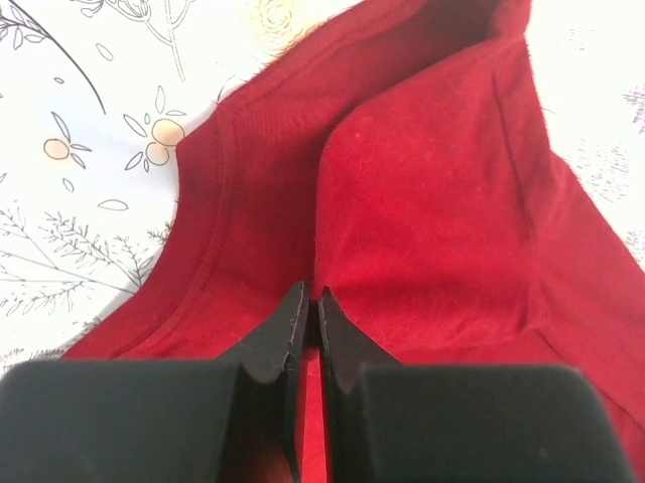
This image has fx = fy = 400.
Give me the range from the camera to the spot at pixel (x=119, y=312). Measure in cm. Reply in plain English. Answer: The depth is 18.2cm.
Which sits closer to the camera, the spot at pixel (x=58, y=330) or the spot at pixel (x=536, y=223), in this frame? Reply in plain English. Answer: The spot at pixel (x=58, y=330) is closer to the camera.
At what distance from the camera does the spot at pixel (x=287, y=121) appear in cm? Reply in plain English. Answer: It's roughly 16.9cm from the lens.
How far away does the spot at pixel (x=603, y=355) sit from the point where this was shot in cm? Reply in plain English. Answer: 32.0cm from the camera.
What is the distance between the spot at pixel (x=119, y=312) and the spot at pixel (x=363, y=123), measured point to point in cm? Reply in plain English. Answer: 14.2cm
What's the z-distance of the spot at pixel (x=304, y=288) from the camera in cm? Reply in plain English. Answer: Looks like 13.8cm.
